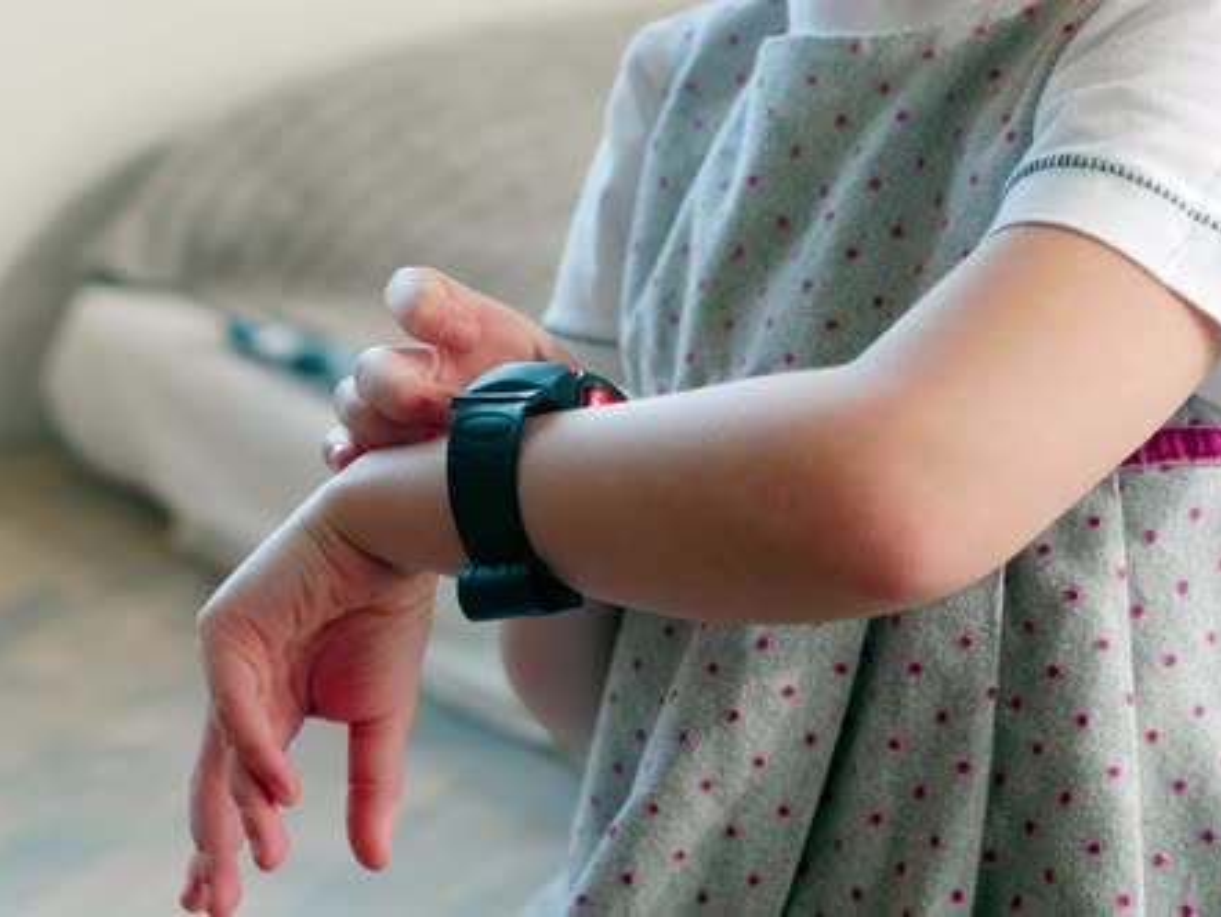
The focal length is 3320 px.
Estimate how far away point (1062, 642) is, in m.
0.841
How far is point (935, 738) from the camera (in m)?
0.857
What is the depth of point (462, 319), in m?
0.877
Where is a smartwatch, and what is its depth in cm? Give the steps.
Location: (498, 484)
Opposite edges: (490, 620), (523, 363)
Span in pixels = sqrt((523 - 490)^2 + (620 - 363)^2) = 259 px
Actual span: about 6.3 cm
Distance = focal length * actual span / span in pixels = 3320 * 6.3 / 259 = 80.8 cm
